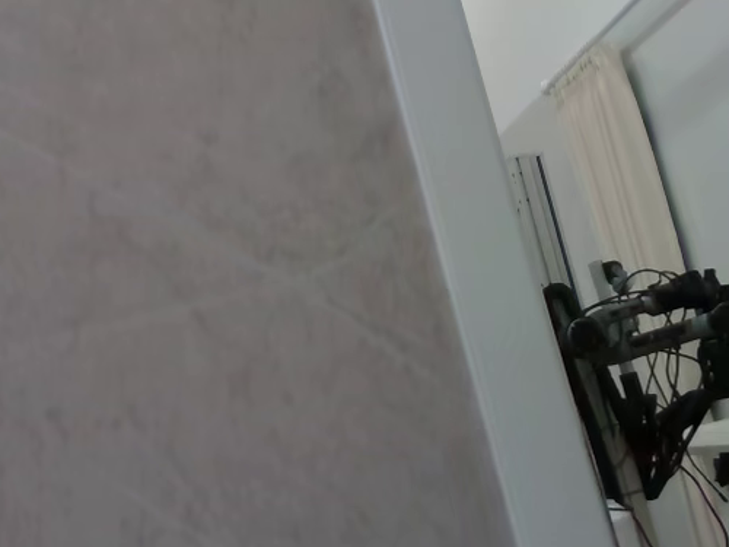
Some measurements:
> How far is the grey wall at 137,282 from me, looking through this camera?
about 0.52 metres
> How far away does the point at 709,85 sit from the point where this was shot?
about 2.43 metres
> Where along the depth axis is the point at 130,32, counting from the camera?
about 0.56 metres
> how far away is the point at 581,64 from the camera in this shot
about 2.75 metres
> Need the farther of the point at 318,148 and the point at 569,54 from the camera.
the point at 569,54
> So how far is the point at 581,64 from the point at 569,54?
about 0.15 metres
